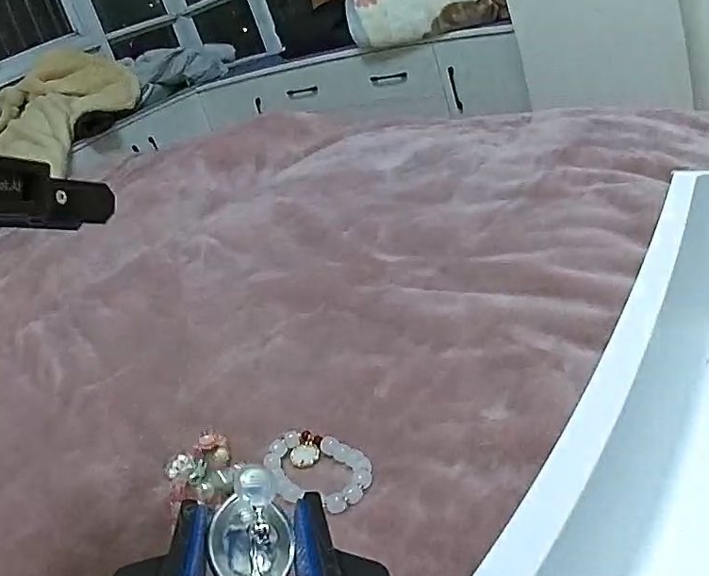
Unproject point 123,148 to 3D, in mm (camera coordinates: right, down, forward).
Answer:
(-816, -529, 1956)

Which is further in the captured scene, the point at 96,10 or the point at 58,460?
the point at 96,10

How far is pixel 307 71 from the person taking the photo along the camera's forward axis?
1.900 meters

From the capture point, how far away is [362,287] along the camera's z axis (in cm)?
46.7

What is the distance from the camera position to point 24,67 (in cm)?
214.2

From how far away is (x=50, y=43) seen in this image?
2246 mm

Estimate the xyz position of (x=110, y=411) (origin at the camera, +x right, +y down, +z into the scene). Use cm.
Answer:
(-17.8, 8.9, 39.2)

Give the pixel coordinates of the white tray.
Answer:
(612,400)

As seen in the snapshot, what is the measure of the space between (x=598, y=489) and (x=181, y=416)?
0.295 m

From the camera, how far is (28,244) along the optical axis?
93.3 cm

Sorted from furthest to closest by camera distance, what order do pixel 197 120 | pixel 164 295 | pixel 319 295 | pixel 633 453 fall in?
1. pixel 197 120
2. pixel 164 295
3. pixel 319 295
4. pixel 633 453

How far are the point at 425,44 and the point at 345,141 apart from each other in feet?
3.156

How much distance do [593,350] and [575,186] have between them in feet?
0.752

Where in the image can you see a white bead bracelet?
[329,470]

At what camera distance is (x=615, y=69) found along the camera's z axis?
107.9 cm

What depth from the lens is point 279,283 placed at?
50.4 centimetres

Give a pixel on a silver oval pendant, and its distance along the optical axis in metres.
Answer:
[251,557], 0.105 metres

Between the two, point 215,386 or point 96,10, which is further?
point 96,10

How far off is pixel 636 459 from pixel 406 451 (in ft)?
0.468

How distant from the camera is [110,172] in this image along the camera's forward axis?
113.2 cm
